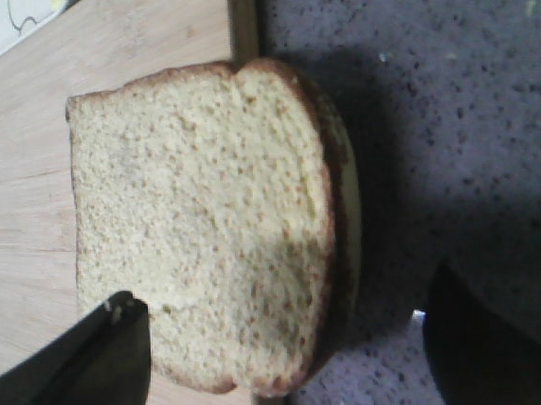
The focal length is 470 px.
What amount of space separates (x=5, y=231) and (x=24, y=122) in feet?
0.257

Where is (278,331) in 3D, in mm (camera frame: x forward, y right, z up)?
(141, 2, -39)

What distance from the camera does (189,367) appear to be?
16.7 centimetres

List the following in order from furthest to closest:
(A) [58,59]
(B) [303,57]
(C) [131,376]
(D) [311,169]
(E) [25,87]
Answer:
(E) [25,87] → (A) [58,59] → (B) [303,57] → (D) [311,169] → (C) [131,376]

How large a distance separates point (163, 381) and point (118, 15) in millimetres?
171

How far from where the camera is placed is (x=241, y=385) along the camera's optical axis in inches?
5.92

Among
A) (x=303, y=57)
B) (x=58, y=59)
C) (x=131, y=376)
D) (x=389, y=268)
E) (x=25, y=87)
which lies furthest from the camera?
(x=25, y=87)

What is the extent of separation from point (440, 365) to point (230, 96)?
9.8cm

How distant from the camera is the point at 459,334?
0.313ft

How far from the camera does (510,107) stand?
0.421 ft

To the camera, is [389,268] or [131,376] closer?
[131,376]

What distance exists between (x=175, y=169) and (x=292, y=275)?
0.062 metres

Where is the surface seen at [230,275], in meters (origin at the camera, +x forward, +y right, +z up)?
(0.152, -0.013, -0.024)

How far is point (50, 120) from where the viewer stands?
0.274 meters

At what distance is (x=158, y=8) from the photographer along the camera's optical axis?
20.3 centimetres

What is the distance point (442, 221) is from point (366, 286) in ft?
0.114

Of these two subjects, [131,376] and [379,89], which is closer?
[131,376]

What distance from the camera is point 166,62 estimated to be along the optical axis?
0.201m

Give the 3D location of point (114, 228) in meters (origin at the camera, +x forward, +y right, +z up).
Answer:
(0.199, -0.066, -0.011)

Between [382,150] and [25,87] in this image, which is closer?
[382,150]

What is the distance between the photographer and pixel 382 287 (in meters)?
0.155

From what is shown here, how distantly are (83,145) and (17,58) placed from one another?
0.134 metres

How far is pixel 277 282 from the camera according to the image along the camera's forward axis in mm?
141
